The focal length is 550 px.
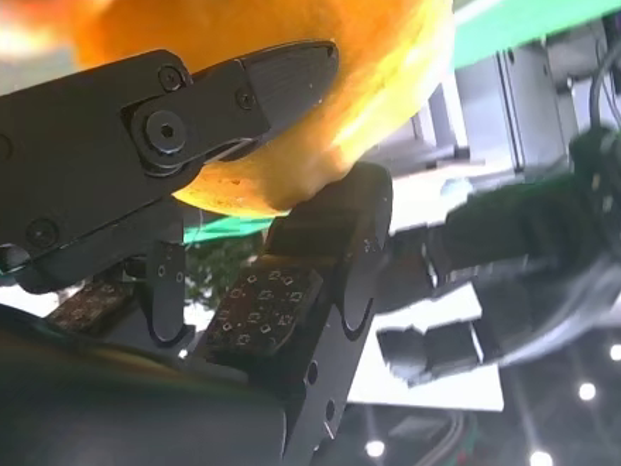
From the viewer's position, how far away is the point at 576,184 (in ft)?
0.70

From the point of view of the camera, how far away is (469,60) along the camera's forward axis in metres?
0.62

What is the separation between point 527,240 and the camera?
0.22 metres

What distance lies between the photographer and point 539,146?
2.55 m

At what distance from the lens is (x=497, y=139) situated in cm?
225.9

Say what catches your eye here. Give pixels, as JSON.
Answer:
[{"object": "orange bread", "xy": [373, 41]}]

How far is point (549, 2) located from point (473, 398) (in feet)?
7.32

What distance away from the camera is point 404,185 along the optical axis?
2.14 meters

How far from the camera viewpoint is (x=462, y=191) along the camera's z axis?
7.618 feet

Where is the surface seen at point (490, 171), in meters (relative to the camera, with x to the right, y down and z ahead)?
(0.711, -0.242, 2.224)

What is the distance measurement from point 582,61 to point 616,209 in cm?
347.2

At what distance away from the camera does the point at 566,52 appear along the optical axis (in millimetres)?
3188

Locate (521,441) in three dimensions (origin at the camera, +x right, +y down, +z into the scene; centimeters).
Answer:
(161.7, 160.1, 423.1)
